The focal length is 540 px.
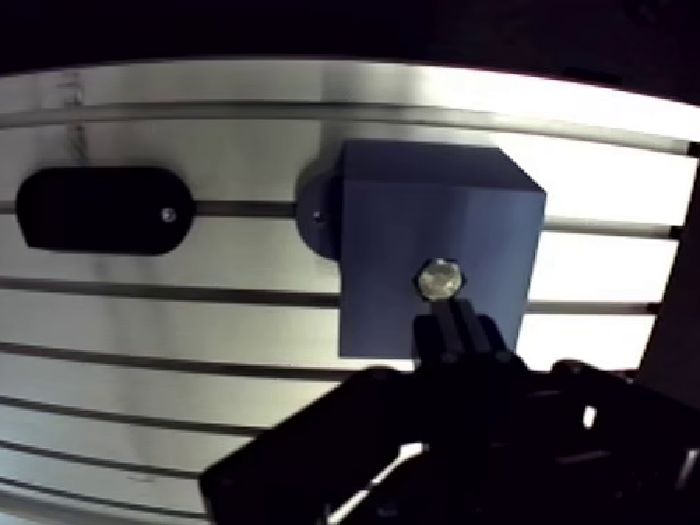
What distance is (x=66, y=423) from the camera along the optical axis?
331 millimetres

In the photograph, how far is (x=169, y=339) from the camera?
297 mm

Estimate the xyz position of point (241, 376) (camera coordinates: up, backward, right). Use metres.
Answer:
(-0.067, -0.308, -0.064)

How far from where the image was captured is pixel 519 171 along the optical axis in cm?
21.0

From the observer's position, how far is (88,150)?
248 millimetres

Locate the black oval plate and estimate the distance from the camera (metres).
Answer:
(104,210), 0.251 metres

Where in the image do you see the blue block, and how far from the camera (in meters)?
[431,224], 0.190 meters

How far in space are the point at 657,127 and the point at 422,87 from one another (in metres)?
0.127

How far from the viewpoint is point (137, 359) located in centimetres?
31.0

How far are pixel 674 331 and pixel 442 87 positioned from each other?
4.572ft

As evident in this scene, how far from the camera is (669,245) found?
0.269 meters

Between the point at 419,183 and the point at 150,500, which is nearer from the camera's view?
the point at 419,183

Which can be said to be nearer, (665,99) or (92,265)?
(665,99)

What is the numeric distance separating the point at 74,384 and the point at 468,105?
0.292m

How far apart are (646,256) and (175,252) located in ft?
0.856

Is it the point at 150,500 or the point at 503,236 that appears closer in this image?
the point at 503,236

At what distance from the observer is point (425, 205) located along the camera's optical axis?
0.615 feet

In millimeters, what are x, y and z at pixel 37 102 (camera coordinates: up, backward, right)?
(83, -235, -162)

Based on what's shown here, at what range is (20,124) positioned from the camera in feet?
0.800
